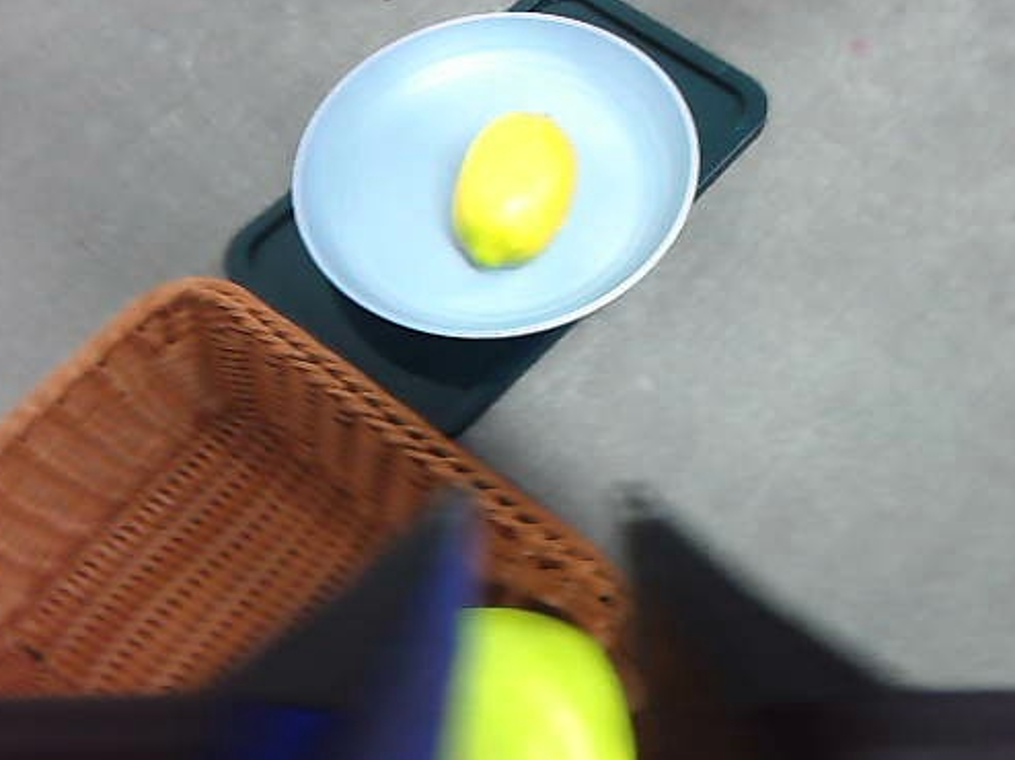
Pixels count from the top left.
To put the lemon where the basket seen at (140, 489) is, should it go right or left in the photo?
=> left
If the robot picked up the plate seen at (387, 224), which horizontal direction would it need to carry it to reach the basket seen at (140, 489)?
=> left
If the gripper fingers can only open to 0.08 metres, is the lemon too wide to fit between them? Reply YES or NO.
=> NO
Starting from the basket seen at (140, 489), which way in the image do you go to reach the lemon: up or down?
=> up
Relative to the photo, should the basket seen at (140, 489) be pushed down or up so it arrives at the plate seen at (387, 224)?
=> up
